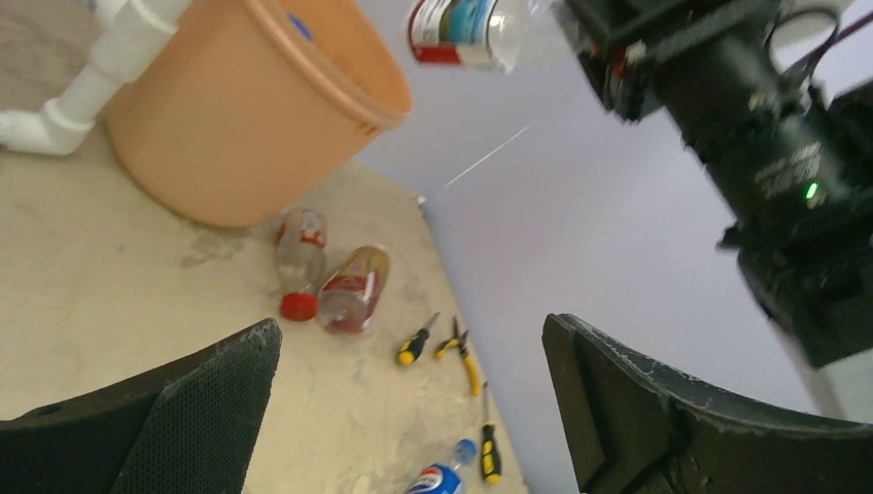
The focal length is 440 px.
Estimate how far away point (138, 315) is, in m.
0.38
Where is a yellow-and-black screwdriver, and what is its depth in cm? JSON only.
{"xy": [492, 468], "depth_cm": 66.7}
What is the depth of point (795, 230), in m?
0.22
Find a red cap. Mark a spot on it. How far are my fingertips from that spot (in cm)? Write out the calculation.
Where the fingertips would meet: pixel (419, 323), depth ≈ 14.8 cm
Red cap: pixel (299, 308), depth ≈ 50.7 cm
Ahead = object depth − fingertip depth = 50.7 − 14.8 = 35.9 cm
Right of the fingertips ≈ -15.8 cm
Down from the fingertips ≈ 4.2 cm
Total distance = √(ahead² + right² + down²) = √(35.9² + (-15.8)² + 4.2²) = 39.4 cm
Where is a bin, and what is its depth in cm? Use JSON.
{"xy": [271, 92], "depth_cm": 36.7}
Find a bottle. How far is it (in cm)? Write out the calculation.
Position in the image: (301, 239)
Edge pixels: (277, 263), (325, 265)
Apparent size = √((325 − 277)² + (265 − 263)²) = 48 px
Physical size ≈ 5.7 cm
Depth = focal length × physical size / apparent size = 440 × 5.7 / 48 = 52.2 cm
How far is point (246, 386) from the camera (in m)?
0.12
